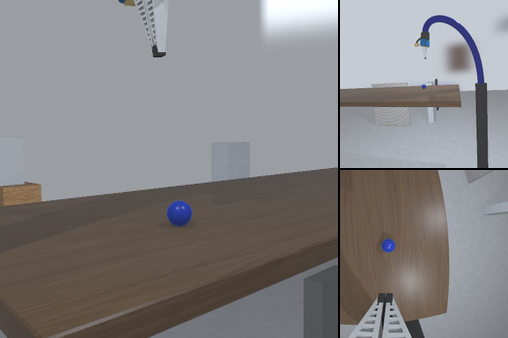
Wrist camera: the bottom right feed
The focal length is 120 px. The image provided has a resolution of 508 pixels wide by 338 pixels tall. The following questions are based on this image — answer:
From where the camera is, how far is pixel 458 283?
1.536m

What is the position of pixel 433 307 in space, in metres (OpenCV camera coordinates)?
(0.045, 0.202, 0.433)

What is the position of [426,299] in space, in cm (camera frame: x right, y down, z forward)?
(1.6, 16.4, 41.7)

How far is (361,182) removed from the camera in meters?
0.290

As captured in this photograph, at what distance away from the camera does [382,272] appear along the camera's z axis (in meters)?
0.355

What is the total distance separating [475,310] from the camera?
69.18 inches

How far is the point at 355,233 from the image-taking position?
31.2cm

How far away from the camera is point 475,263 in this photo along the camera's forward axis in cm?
156.1

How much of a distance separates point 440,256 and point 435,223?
10.9 centimetres

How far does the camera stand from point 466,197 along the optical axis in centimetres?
137.7

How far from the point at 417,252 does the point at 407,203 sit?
6.02 inches

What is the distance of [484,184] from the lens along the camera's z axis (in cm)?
144.0

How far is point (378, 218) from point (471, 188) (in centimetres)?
151.8

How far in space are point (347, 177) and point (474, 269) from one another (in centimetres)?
165.8

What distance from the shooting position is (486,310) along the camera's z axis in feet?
6.088

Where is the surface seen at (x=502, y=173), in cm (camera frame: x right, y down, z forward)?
(150.4, -134.8, 154.0)
